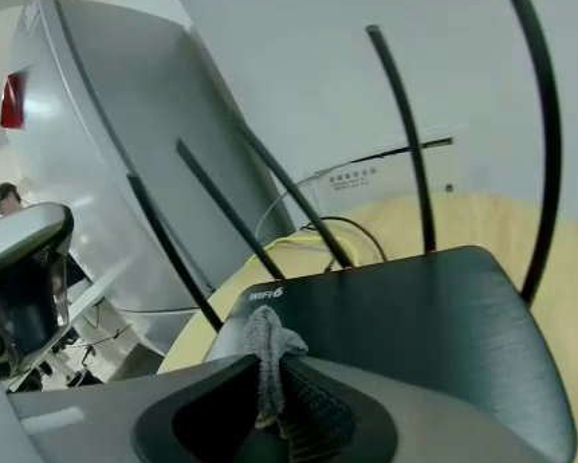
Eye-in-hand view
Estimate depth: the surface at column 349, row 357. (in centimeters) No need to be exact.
10 cm
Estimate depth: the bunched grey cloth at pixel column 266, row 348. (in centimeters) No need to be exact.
9 cm
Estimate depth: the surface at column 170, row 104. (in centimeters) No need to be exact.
40 cm
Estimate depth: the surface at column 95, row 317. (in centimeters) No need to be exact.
119 cm
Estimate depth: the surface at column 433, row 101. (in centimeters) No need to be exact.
27 cm
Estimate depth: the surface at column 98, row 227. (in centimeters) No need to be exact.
31 cm
